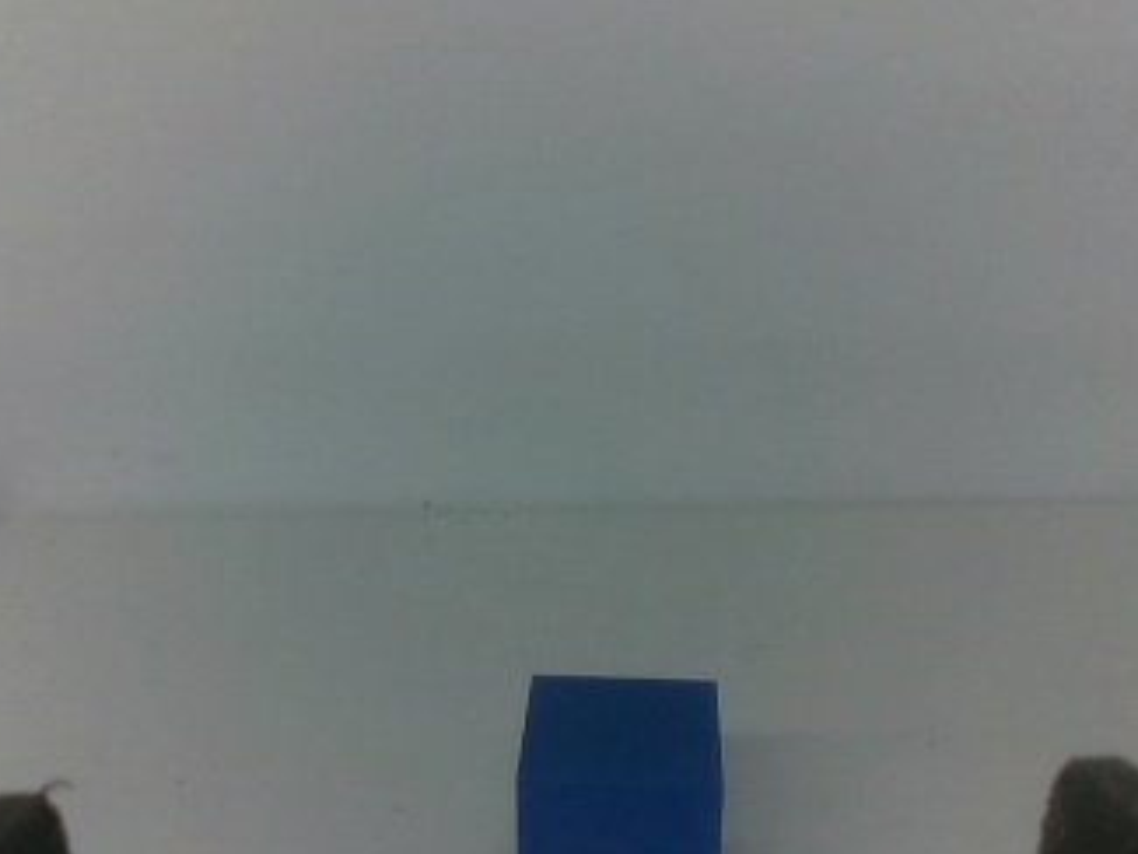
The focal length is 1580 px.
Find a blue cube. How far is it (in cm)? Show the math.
Position in the image: (618, 810)
Edges: (516, 815), (723, 815)
Apparent size = 723 - 516 = 207 px
Physical size ~ 5.0 cm
Distance = focal length * physical size / apparent size = 1580 * 5.0 / 207 = 38.2 cm
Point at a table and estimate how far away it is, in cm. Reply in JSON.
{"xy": [1136, 607], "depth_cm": 56.4}
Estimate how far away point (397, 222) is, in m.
0.600
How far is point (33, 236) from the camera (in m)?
0.604
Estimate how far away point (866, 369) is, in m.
0.622
